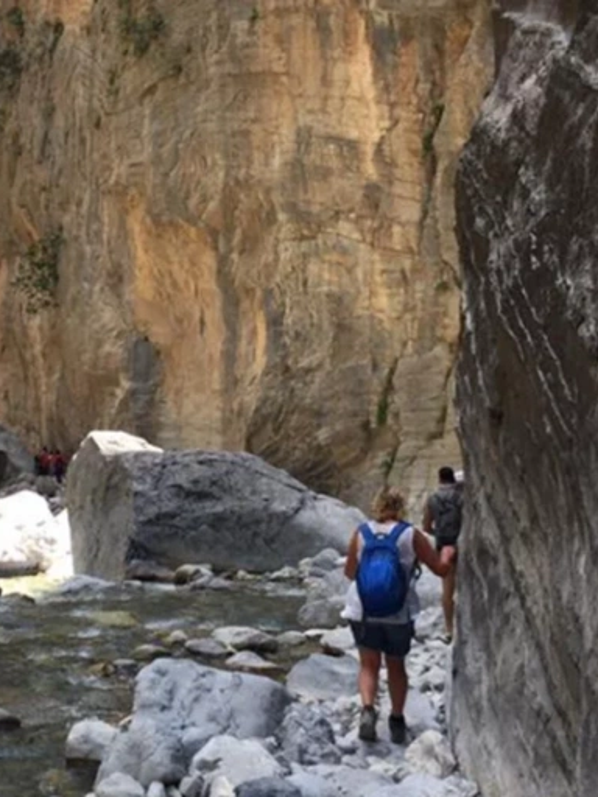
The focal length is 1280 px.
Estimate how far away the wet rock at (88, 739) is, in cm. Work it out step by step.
Edge pixels: (66, 735), (118, 735)
True size ≈ 27.8 cm
Size in the image = 118 - 66 = 52 px
Distance = focal length · true size / size in the image = 1280 · 27.8 / 52 = 684.3 cm
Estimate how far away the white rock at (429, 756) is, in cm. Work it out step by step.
Edge pixels: (403, 757), (454, 757)
True size ≈ 24.3 cm
Size in the image = 454 - 403 = 51 px
Distance = focal length · true size / size in the image = 1280 · 24.3 / 51 = 609.9 cm
